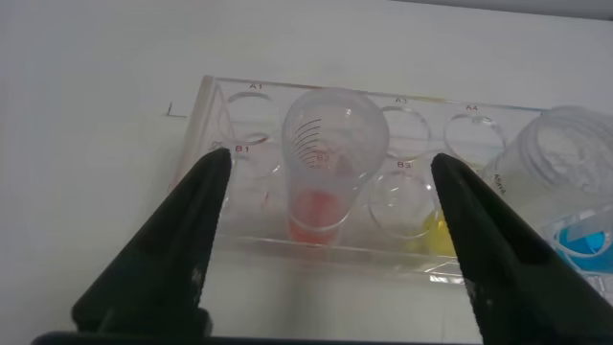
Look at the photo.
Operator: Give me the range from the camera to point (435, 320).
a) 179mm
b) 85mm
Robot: a
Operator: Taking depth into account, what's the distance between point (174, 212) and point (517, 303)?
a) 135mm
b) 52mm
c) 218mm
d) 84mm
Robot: d
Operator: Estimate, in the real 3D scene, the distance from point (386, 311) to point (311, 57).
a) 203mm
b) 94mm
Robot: a
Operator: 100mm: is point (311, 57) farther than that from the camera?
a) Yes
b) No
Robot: a
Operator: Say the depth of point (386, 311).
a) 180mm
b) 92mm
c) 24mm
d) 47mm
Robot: a
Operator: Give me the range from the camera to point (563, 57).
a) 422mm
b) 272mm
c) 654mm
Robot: b
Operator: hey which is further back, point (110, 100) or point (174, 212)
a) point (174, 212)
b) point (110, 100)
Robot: b
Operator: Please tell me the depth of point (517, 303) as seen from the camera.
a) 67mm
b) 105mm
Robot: a
